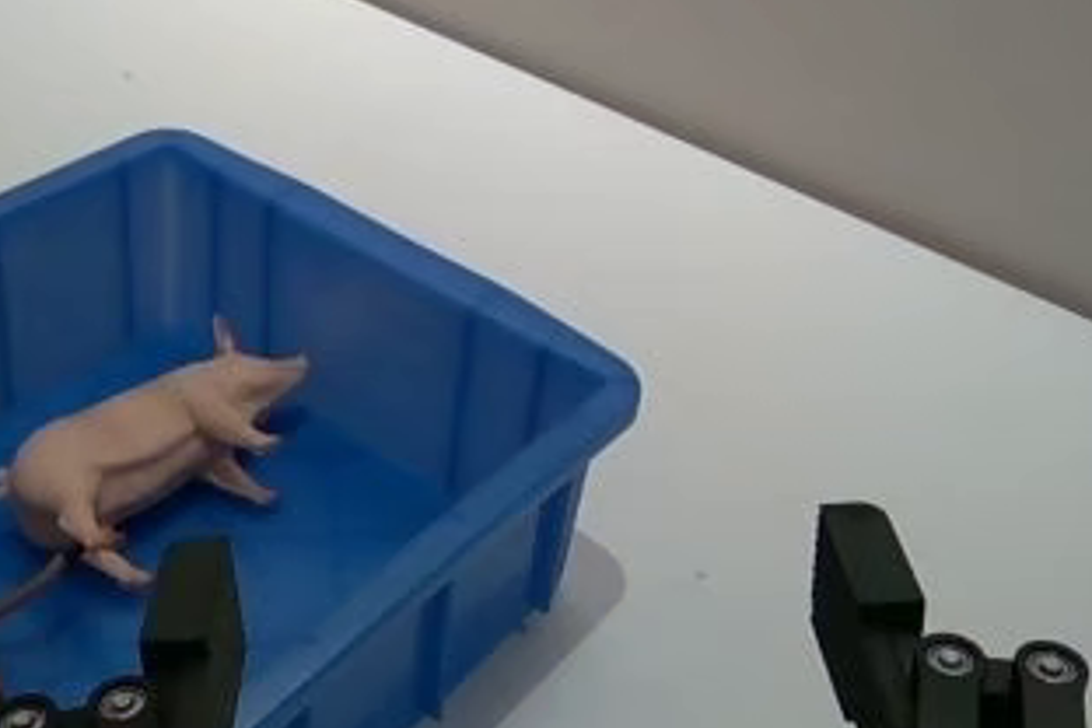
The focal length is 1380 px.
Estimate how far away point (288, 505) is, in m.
0.388
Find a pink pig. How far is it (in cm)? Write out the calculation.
Pixel: (110, 460)
Edges: (40, 542), (305, 365)
Apparent size = √((305 − 40)² + (542 − 365)²) = 319 px
Physical size ≈ 9.1 cm
Depth = focal length × physical size / apparent size = 1380 × 9.1 / 319 = 39.4 cm
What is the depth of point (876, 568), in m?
0.162
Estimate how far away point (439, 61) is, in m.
0.636
